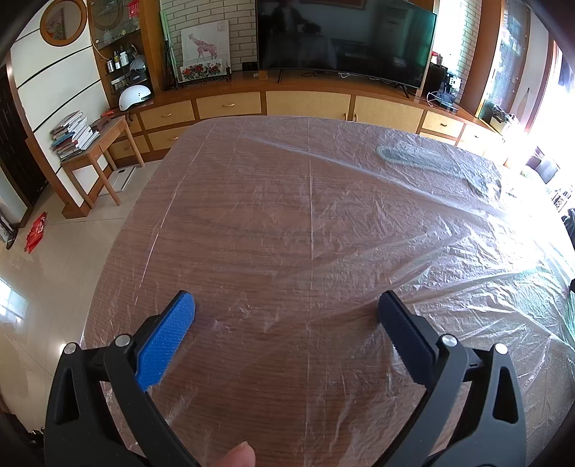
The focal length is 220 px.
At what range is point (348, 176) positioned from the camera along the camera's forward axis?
16.7 centimetres

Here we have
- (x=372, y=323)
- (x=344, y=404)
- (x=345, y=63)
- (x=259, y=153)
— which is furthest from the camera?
(x=345, y=63)

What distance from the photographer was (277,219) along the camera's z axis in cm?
14.0

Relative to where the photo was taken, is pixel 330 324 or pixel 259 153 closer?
pixel 330 324

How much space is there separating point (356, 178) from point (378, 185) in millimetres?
19

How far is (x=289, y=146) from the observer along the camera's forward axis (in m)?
0.190

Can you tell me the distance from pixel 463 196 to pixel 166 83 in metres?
1.984

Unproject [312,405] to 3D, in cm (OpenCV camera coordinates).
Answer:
(1.3, 7.8, 7.9)

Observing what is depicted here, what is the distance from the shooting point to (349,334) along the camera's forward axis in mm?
99

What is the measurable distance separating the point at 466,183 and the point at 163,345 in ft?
0.944

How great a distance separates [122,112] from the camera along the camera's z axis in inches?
44.18

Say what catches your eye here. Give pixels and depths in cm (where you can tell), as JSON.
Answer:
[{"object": "grey-green flat strip", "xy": [417, 158], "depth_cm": 19.1}, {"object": "wooden table", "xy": [272, 230], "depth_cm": 13.5}, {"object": "wrinkled clear plastic sheet", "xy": [449, 251]}, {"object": "large television", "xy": [341, 34]}]

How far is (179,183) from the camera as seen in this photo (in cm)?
16.0

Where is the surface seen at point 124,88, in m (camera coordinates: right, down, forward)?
(-1.333, -1.211, 1.138)

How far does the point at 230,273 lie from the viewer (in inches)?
4.64

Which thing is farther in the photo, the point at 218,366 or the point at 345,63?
the point at 345,63

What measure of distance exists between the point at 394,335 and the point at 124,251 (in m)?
0.169

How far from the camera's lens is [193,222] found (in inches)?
5.41
